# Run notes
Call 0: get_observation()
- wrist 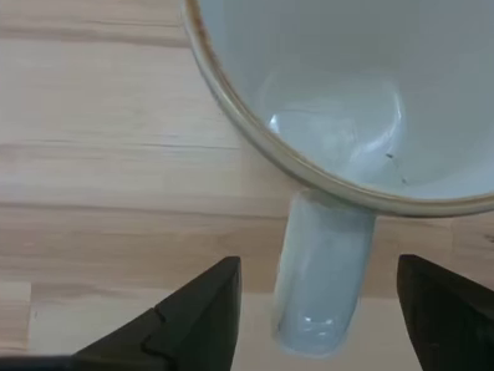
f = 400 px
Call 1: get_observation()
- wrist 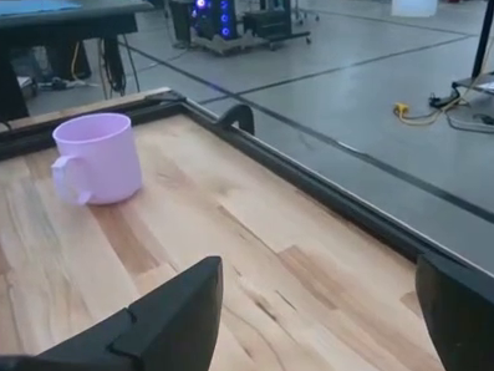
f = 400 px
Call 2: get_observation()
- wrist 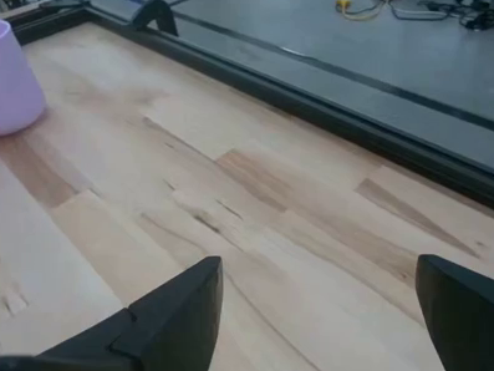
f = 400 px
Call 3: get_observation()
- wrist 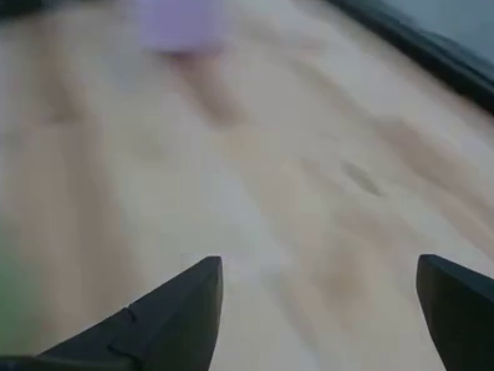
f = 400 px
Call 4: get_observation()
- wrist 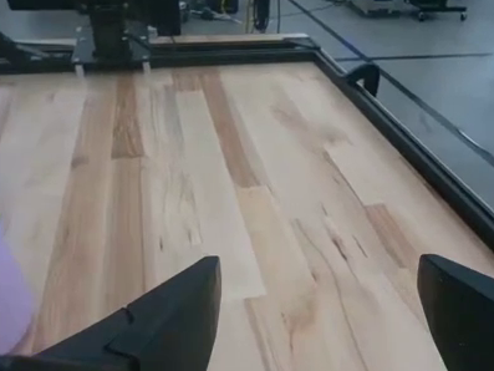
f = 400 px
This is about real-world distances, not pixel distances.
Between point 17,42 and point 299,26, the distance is 352.8 centimetres.
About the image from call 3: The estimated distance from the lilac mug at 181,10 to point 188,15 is 0.9 centimetres.
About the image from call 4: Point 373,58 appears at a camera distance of 324.2 centimetres.
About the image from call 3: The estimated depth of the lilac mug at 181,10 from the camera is 41.4 centimetres.
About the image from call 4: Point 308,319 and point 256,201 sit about 15.4 centimetres from each other.
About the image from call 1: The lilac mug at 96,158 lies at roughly 46.7 centimetres from the camera.
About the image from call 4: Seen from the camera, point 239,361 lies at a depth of 28.6 centimetres.
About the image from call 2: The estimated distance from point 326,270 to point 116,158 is 22.8 centimetres.
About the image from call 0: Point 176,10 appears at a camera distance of 19.7 centimetres.
